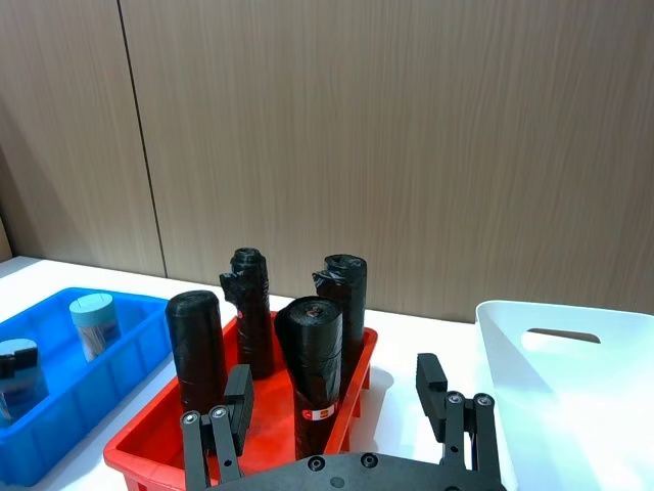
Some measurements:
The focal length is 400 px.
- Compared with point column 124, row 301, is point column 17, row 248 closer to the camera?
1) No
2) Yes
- 1) No
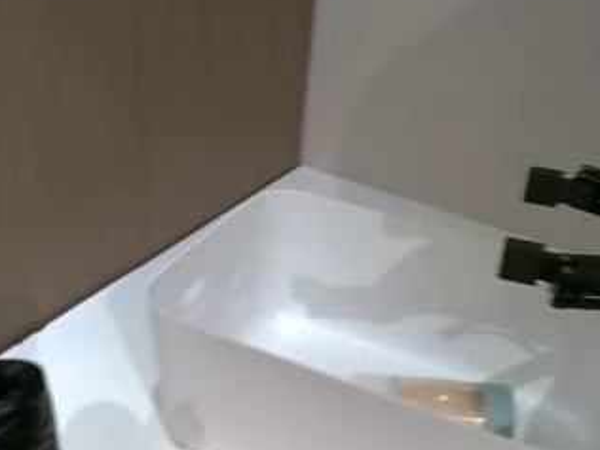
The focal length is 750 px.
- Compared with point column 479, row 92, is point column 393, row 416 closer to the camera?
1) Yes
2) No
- 1) Yes
